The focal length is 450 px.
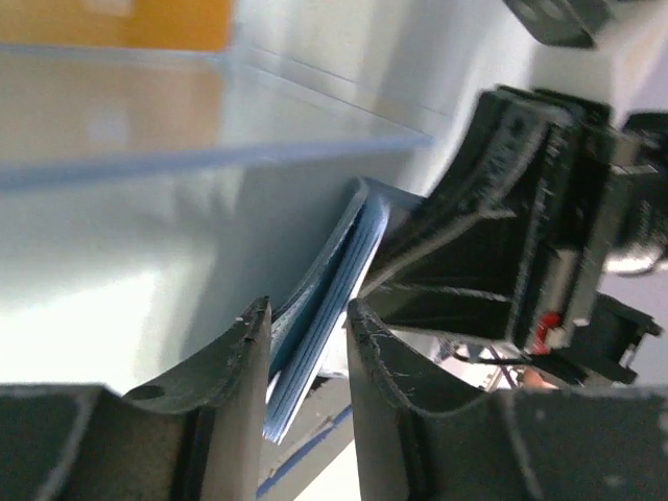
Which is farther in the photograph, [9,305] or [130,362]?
[130,362]

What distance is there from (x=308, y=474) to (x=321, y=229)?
0.219 metres

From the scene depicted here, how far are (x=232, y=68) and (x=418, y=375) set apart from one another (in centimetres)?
9.1

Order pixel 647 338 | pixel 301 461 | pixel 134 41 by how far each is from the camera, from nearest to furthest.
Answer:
pixel 134 41, pixel 301 461, pixel 647 338

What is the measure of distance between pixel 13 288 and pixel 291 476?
0.256 metres

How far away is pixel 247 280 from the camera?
16.8 cm

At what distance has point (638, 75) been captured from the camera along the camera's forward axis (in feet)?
0.564

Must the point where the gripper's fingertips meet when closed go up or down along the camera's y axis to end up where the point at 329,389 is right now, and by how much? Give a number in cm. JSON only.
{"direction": "down", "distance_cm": 7.0}

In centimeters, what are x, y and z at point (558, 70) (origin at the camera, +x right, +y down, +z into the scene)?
(9.2, -7.4, 18.8)

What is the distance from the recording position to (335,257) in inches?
7.08

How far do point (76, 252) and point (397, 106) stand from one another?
0.142 m

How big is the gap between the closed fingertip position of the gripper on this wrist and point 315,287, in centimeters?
3.1

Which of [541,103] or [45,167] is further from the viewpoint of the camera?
[541,103]

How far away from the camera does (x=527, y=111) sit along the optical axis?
162 millimetres

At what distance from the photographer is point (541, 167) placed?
0.543 feet

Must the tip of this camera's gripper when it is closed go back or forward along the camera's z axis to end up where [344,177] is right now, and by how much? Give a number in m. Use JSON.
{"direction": "forward", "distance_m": 0.040}

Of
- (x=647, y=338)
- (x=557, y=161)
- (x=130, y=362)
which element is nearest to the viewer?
(x=130, y=362)

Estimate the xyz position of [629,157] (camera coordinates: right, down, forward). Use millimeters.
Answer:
(99, -31, 154)

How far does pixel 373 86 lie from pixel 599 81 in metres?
0.086

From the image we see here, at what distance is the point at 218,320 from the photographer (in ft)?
0.542

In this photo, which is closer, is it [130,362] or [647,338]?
[130,362]

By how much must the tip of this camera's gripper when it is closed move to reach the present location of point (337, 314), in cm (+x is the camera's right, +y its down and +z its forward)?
(0.9, 0.6, 2.8)

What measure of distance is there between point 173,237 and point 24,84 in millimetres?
56

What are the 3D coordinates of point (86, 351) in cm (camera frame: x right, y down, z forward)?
(-7.0, 2.8, 12.3)

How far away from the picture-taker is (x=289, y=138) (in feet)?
0.492

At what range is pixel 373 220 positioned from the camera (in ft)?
0.586

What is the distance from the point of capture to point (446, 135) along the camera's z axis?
0.827ft
